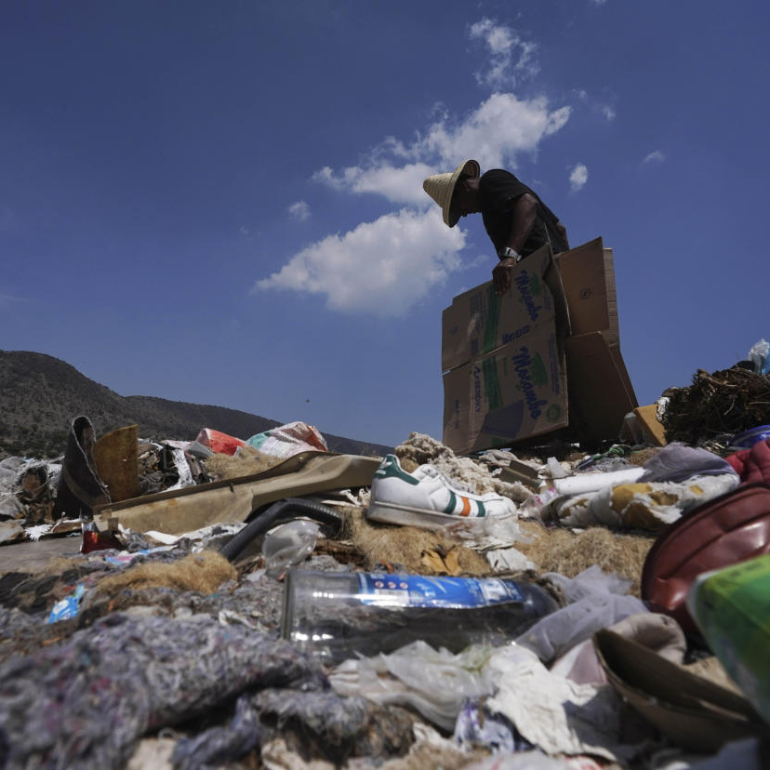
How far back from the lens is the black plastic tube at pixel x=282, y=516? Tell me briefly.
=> Somewhere near 990 mm.
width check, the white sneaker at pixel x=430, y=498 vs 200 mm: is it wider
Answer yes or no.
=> no
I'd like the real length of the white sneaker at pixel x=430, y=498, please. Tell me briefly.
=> Best guess, 220 mm.
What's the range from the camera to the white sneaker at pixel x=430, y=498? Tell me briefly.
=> 942 mm from the camera.
